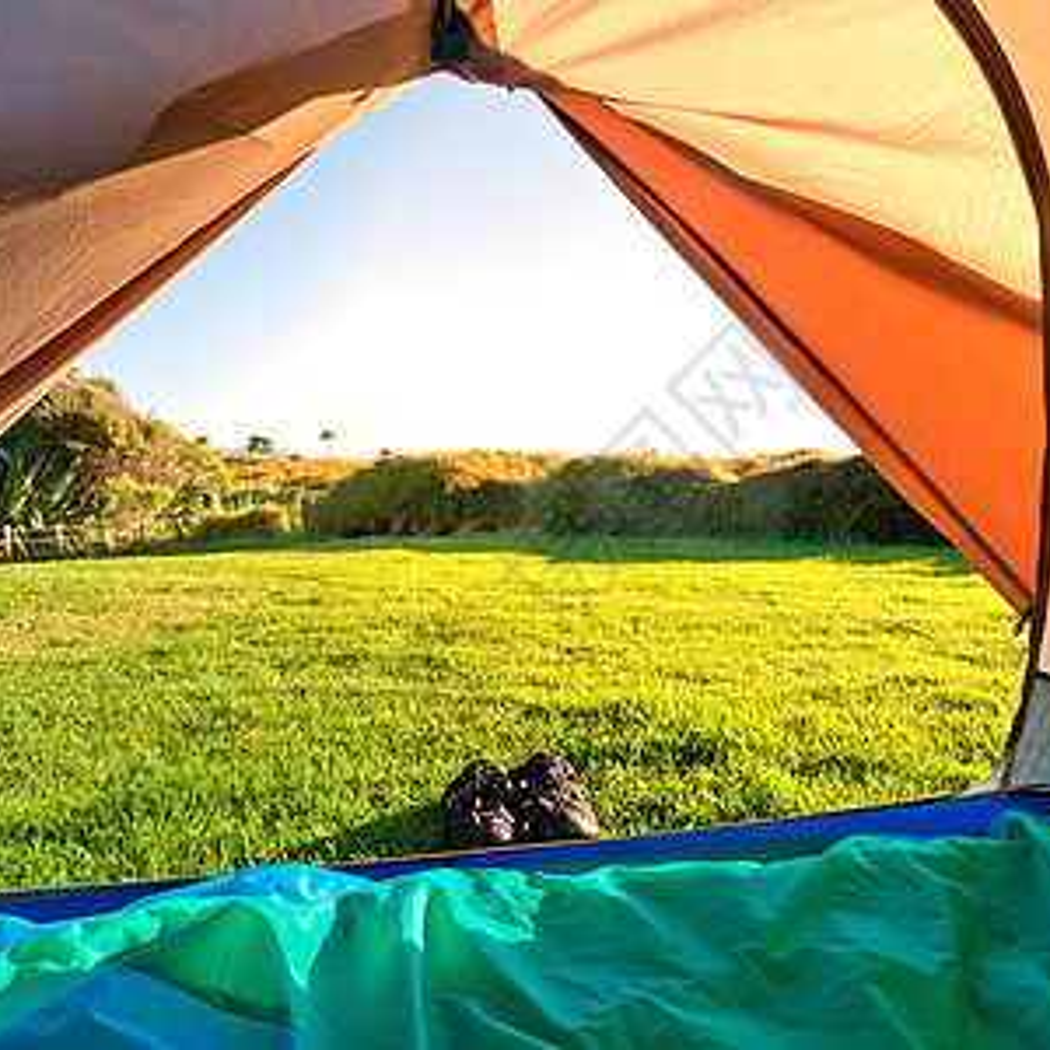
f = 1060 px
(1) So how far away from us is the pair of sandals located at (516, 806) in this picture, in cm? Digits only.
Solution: 180.3
